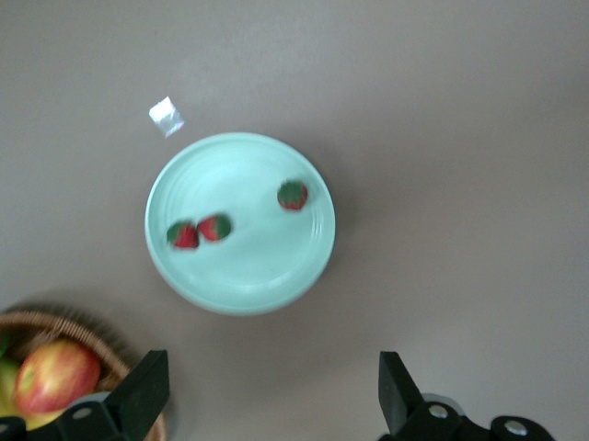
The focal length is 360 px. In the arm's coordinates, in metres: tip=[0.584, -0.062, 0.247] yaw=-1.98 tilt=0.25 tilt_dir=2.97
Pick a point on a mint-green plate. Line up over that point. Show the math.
Mint-green plate: pixel (274, 253)
Going straight down, the gripper lands at: (273, 209)
Error right in the picture ≈ -0.001 m
Error up in the picture ≈ -0.051 m
Picture right, in the arm's axes = (cos(yaw), sin(yaw)) = (cos(-1.98), sin(-1.98)) = (-0.398, -0.917)
Picture up, in the arm's axes = (-sin(yaw), cos(yaw)) = (0.917, -0.398)
Move = error right * picture right + error up * picture up = -0.001 * (-0.398, -0.917) + (-0.051) * (0.917, -0.398) = (-0.046, 0.021) m
Target = tip + move = (0.584, -0.062) + (-0.046, 0.021) = (0.538, -0.041) m
Length of the move = sqrt((-0.046)^2 + 0.021^2) = 0.051 m
Lined up before the move (within 0.02 m)? 0.051 >= 0.02, so no
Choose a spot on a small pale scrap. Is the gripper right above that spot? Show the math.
Small pale scrap: pixel (168, 119)
Going straight down, the gripper lands at: (273, 209)
Error right in the picture ≈ -0.103 m
Error up in the picture ≈ 0.098 m
Picture right, in the arm's axes = (cos(yaw), sin(yaw)) = (cos(-1.98), sin(-1.98)) = (-0.398, -0.917)
Picture up, in the arm's axes = (-sin(yaw), cos(yaw)) = (0.917, -0.398)
Move = error right * picture right + error up * picture up = -0.103 * (-0.398, -0.917) + 0.098 * (0.917, -0.398) = (0.131, 0.055) m
Target = tip + move = (0.584, -0.062) + (0.131, 0.055) = (0.715, -0.007) m
Length of the move = sqrt(0.131^2 + 0.055^2) = 0.142 m
Lined up (within 0.02 m)? 0.142 >= 0.02, so no
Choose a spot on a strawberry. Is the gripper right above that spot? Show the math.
Strawberry: pixel (182, 236)
Going straight down, the gripper lands at: (273, 209)
Error right in the picture ≈ -0.096 m
Error up in the picture ≈ -0.019 m
Picture right, in the arm's axes = (cos(yaw), sin(yaw)) = (cos(-1.98), sin(-1.98)) = (-0.398, -0.917)
Picture up, in the arm's axes = (-sin(yaw), cos(yaw)) = (0.917, -0.398)
Move = error right * picture right + error up * picture up = -0.096 * (-0.398, -0.917) + (-0.019) * (0.917, -0.398) = (0.021, 0.096) m
Target = tip + move = (0.584, -0.062) + (0.021, 0.096) = (0.605, 0.034) m
Length of the move = sqrt(0.021^2 + 0.096^2) = 0.098 m
Lined up (within 0.02 m)? 0.098 >= 0.02, so no
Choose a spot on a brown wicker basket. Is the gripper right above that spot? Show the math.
Brown wicker basket: pixel (31, 326)
Going straight down, the gripper lands at: (273, 209)
Error right in the picture ≈ -0.271 m
Error up in the picture ≈ -0.114 m
Picture right, in the arm's axes = (cos(yaw), sin(yaw)) = (cos(-1.98), sin(-1.98)) = (-0.398, -0.917)
Picture up, in the arm's axes = (-sin(yaw), cos(yaw)) = (0.917, -0.398)
Move = error right * picture right + error up * picture up = -0.271 * (-0.398, -0.917) + (-0.114) * (0.917, -0.398) = (0.003, 0.294) m
Target = tip + move = (0.584, -0.062) + (0.003, 0.294) = (0.587, 0.232) m
Length of the move = sqrt(0.003^2 + 0.294^2) = 0.294 m
Lined up (within 0.02 m)? 0.294 >= 0.02, so no
